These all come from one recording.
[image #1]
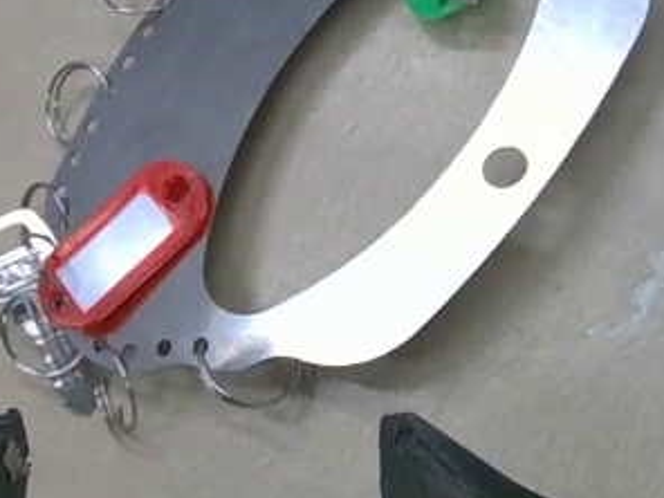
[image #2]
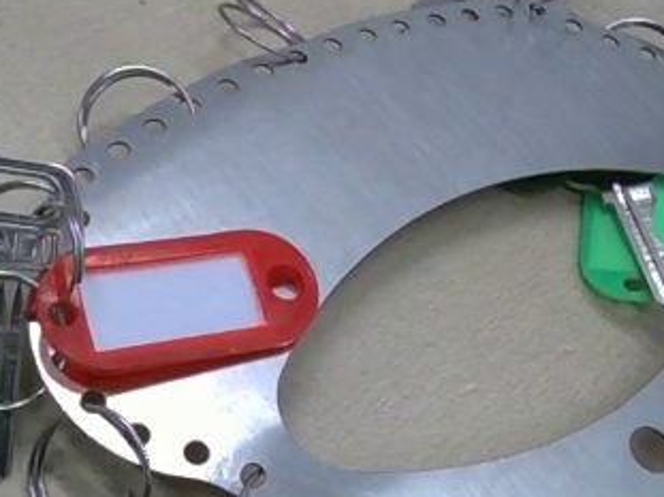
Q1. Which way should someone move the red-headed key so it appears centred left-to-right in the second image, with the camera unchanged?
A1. Right

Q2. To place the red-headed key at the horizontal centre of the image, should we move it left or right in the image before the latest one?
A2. Right

